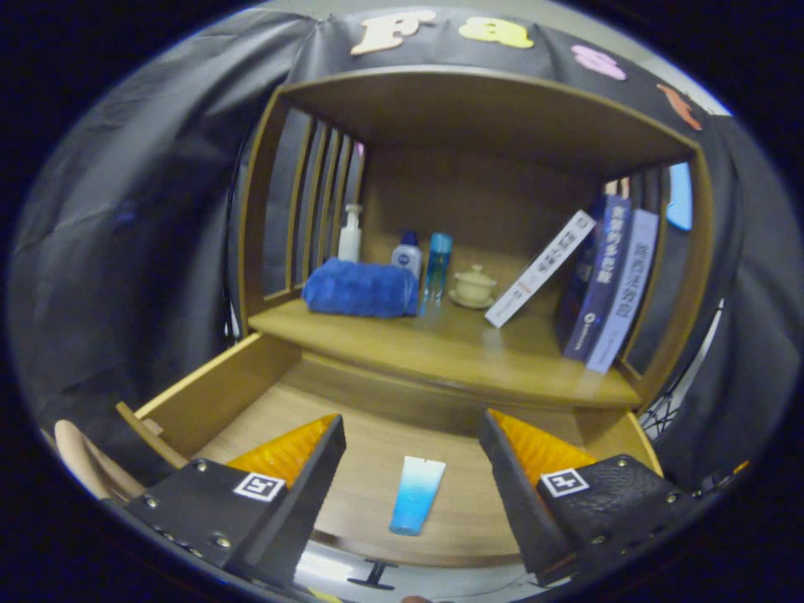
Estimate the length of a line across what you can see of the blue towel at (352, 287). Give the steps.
Actual span ~ 16.0 cm
Edge pixels: (305, 283), (417, 293)
Apparent span = sqrt((417 - 305)**2 + (293 - 283)**2) = 112 px
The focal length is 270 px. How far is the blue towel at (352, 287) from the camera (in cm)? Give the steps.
Distance = focal length * actual span / apparent span = 270 * 16.0 / 112 = 38.6 cm
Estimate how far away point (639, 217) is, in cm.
23.3
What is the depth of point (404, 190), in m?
0.537
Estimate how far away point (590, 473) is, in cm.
6.4
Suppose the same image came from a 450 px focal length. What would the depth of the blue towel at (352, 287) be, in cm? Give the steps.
Distance = focal length * actual span / apparent span = 450 * 16.0 / 112 = 64.3 cm
